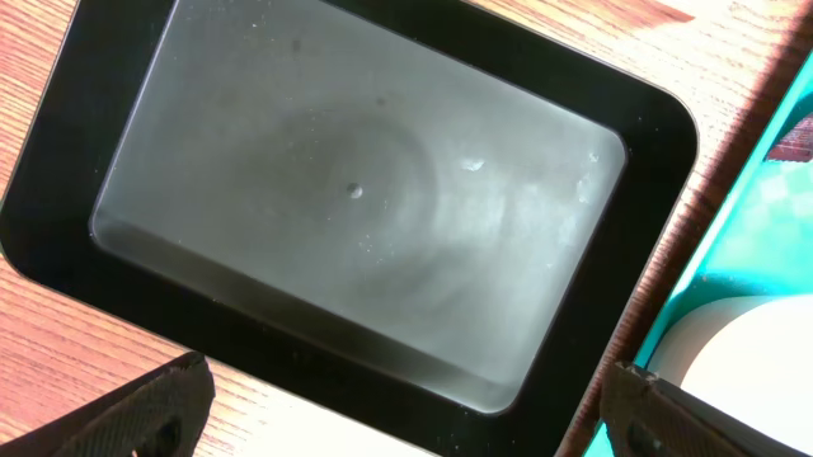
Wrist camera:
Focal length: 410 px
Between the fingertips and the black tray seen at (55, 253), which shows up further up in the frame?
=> the black tray seen at (55, 253)
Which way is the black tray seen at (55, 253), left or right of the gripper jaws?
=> left
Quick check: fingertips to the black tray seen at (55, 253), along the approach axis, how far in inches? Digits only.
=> 4.1
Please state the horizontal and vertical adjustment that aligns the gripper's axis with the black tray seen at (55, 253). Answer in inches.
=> left: 6.8 and down: 1.0
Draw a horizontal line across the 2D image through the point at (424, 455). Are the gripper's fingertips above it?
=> yes
